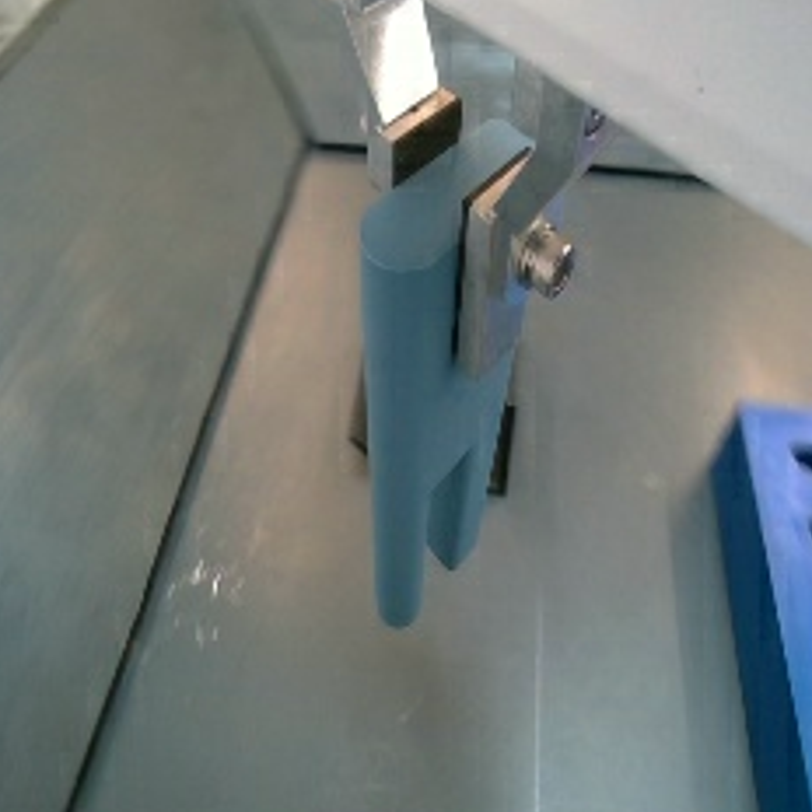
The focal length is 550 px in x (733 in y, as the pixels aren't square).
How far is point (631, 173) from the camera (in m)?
0.528
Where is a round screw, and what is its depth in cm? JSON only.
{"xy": [547, 264], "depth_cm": 11.3}
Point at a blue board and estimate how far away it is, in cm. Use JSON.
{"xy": [792, 488], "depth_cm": 31.0}
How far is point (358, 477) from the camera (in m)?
0.387
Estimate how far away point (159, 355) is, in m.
0.396
